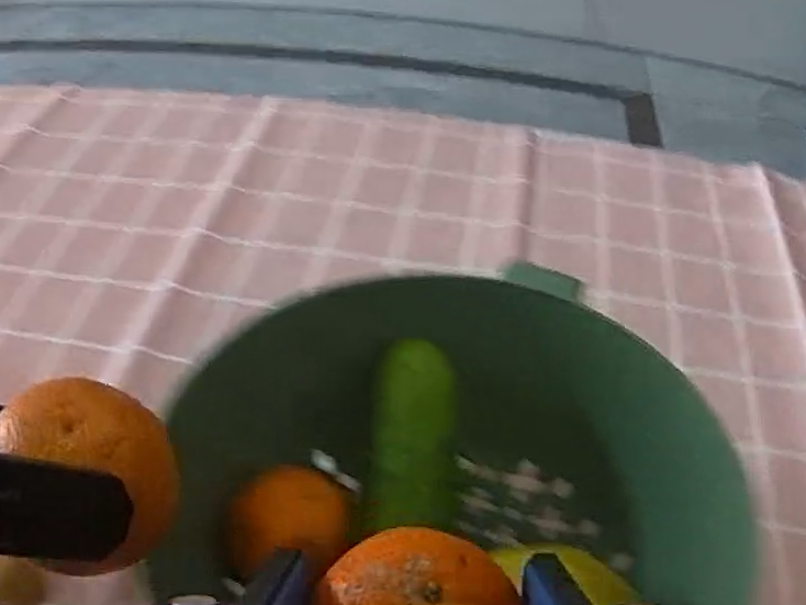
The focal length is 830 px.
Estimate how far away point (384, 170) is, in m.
0.488
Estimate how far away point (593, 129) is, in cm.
132.6
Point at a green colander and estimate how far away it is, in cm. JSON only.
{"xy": [586, 440], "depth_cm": 31.2}
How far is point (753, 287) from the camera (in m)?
0.436
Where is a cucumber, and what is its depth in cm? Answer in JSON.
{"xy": [410, 485], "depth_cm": 27.1}
